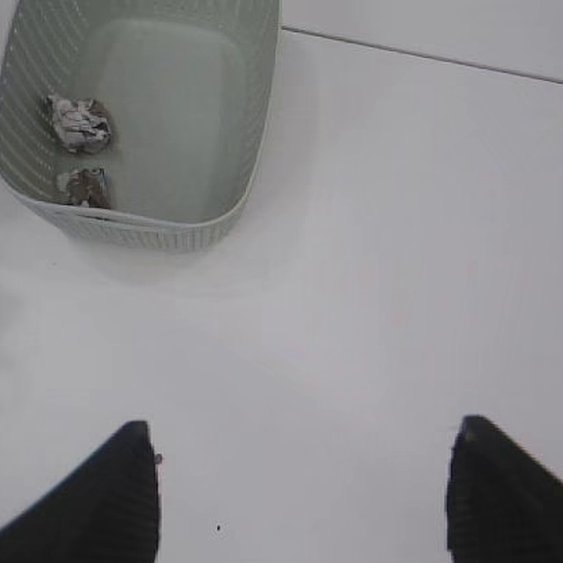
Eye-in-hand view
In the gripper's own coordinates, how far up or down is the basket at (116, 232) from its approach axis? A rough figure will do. The gripper should go 2 in down.
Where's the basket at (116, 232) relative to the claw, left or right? Hmm, left.
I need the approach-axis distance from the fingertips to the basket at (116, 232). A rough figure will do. The basket at (116, 232) is 11 in ahead.
